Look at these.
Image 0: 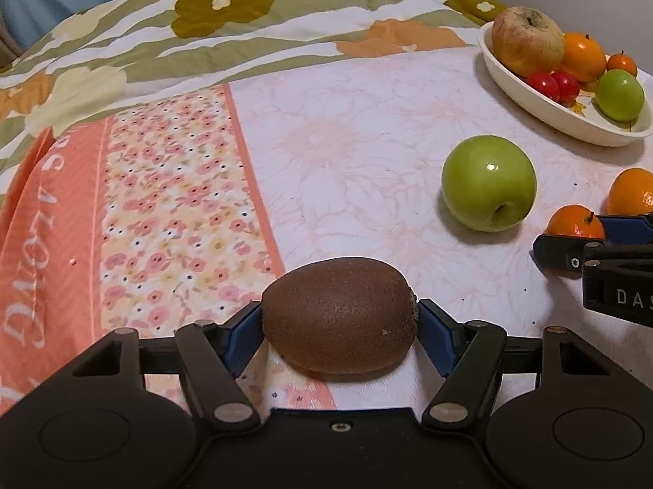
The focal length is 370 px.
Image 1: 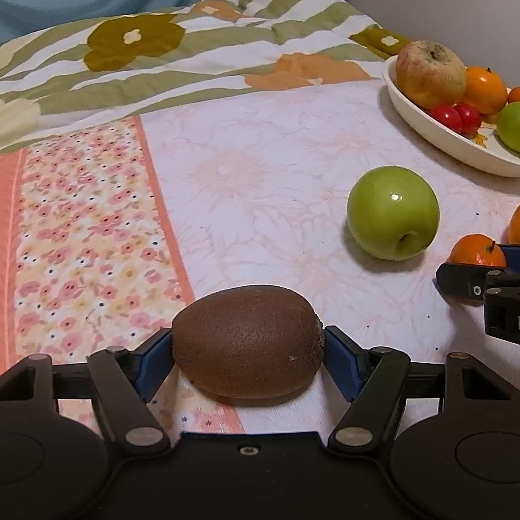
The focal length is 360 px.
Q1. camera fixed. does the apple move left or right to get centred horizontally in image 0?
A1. Left.

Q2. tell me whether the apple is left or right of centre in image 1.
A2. Right.

